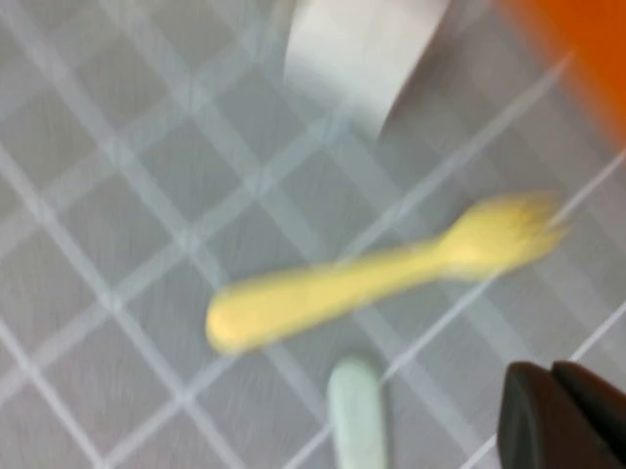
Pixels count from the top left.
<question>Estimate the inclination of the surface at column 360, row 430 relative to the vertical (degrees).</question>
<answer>41</answer>
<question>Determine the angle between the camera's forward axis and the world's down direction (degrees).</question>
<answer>13</answer>
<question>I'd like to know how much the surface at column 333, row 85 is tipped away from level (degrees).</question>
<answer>87</answer>
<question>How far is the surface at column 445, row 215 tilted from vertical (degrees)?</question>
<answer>90</answer>
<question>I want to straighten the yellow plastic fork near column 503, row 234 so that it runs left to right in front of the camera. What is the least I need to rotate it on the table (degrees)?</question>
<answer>20</answer>
